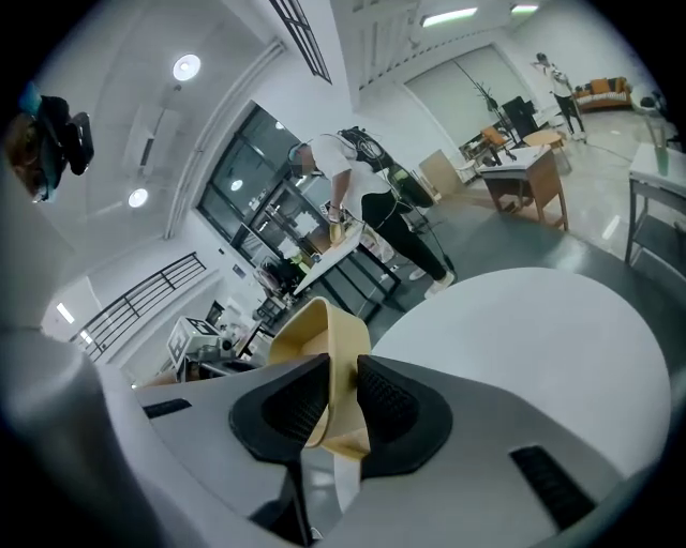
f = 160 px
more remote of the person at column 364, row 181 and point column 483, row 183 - point column 483, row 183
